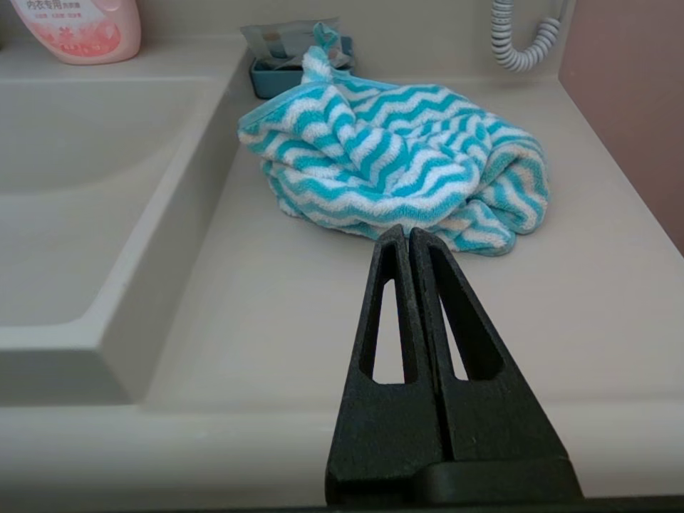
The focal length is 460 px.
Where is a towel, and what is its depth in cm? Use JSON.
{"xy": [395, 167], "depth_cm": 31.3}
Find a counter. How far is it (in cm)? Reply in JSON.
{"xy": [562, 314], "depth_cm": 31.2}
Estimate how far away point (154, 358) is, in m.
0.302
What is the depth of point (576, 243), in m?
0.356
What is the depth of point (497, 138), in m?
0.342
